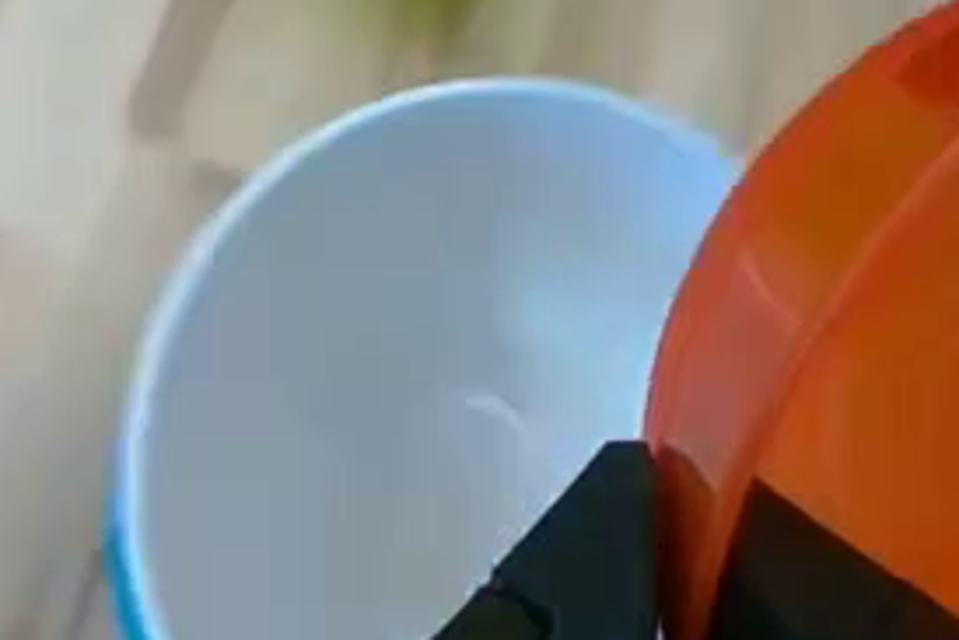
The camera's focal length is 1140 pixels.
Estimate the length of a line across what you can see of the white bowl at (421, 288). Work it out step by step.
Physical size ≈ 13.5 cm
Opposite edges: (124, 619), (644, 110)
Size in the image = sqrt((644 - 124)^2 + (619 - 110)^2) = 728 px
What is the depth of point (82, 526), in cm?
33.0
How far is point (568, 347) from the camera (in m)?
0.27
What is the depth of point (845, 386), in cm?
12.8
